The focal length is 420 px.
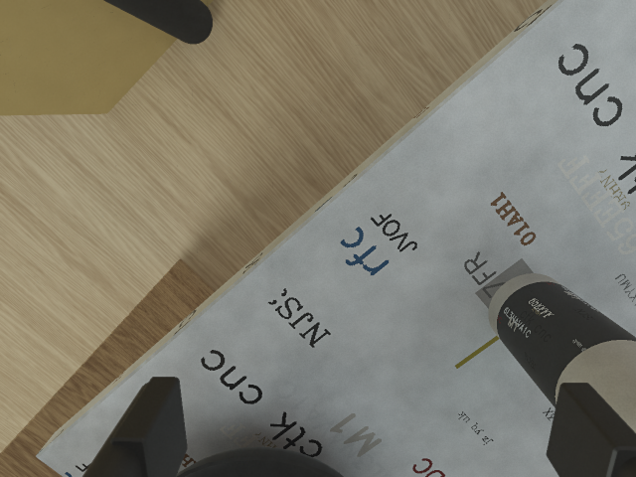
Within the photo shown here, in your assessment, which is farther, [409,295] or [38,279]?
[38,279]

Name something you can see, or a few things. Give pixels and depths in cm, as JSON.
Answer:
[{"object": "bottle", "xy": [565, 341], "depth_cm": 22.1}]

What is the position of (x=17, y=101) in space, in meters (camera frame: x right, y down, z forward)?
(-0.451, -0.205, 0.631)

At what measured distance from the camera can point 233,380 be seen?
316mm

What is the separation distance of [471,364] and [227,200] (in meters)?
0.789

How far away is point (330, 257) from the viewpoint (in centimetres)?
28.8

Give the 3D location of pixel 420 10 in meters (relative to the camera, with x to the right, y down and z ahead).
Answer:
(0.217, -0.481, 0.887)

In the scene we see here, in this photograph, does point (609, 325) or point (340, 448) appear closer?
point (609, 325)

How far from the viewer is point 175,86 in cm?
92.9

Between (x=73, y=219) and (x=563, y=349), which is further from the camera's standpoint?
(x=73, y=219)

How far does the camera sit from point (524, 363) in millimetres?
251

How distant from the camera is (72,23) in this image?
0.576 meters

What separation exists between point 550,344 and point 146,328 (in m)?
0.708

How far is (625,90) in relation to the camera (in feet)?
0.843

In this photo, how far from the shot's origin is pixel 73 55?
642 mm

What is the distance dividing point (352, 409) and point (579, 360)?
172 millimetres

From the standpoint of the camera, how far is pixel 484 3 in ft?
2.898

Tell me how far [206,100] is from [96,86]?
222 millimetres
